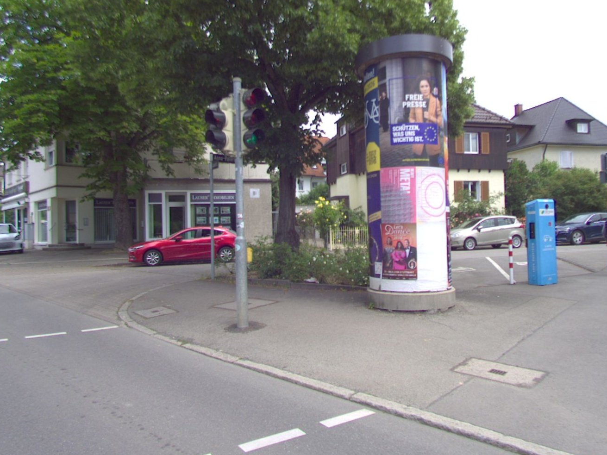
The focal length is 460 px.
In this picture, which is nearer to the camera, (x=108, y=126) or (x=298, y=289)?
(x=298, y=289)

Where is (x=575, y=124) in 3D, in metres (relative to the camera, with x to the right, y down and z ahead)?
(22.56, -8.31, 37.11)

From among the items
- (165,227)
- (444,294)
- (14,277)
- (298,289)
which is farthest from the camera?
(165,227)

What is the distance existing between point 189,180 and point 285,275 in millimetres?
14712

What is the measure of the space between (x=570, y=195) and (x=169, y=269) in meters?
22.1

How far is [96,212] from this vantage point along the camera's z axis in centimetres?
2608

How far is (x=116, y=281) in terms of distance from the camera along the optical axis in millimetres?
14376

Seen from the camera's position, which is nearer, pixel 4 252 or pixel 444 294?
pixel 444 294

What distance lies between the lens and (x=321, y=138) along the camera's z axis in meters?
9.62

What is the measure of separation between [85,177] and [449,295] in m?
23.4

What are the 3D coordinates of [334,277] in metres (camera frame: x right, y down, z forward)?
(0.64, 0.98, 9.49)

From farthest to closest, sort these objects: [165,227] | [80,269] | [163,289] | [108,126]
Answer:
1. [165,227]
2. [108,126]
3. [80,269]
4. [163,289]

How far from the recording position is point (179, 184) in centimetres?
2277

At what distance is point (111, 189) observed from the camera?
21586mm

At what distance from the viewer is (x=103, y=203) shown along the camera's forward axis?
2631 cm

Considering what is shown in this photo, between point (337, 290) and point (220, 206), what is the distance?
1478 cm

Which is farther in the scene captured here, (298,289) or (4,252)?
(4,252)

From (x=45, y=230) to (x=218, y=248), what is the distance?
16.1m

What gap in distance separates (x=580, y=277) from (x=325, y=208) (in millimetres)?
12858

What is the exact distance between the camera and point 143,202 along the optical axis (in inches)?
885

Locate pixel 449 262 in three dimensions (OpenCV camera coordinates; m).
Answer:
(2.33, 0.53, 7.24)

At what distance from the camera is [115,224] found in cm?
2706

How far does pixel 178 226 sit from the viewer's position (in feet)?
77.8
